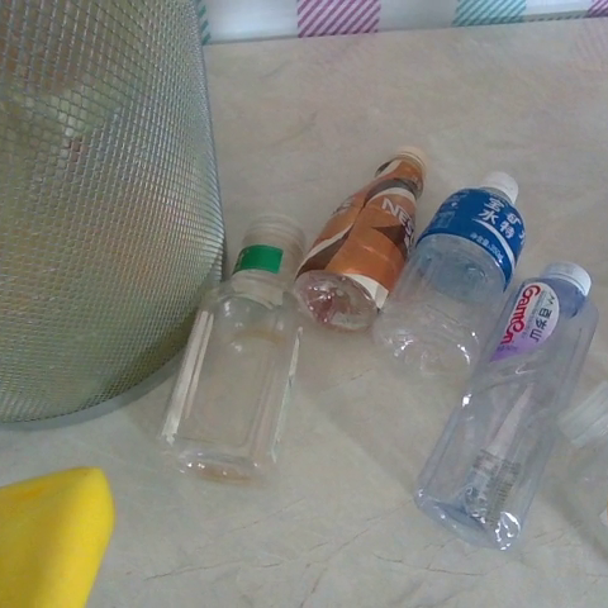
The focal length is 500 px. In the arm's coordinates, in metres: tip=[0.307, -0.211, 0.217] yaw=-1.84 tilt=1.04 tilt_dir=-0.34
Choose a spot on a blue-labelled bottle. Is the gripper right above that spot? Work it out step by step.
Blue-labelled bottle: at (435, 322)
Spot straight below the gripper: (319, 582)
Offset right in the picture ≈ 0.059 m
Offset up in the picture ≈ 0.124 m
Picture right, in the arm's axes = (cos(yaw), sin(yaw)) = (cos(-1.84), sin(-1.84)) = (-0.266, -0.964)
Picture up, in the arm's axes = (-sin(yaw), cos(yaw)) = (0.964, -0.266)
Move = offset right * picture right + offset up * picture up = 0.059 * (-0.266, -0.964) + 0.124 * (0.964, -0.266) = (0.104, -0.090) m
Target = tip + move = (0.307, -0.211) + (0.104, -0.090) = (0.411, -0.301) m
Distance to move = sqrt(0.104^2 + (-0.090)^2) = 0.138 m
Lined up (within 0.02 m)? 0.138 >= 0.02, so no
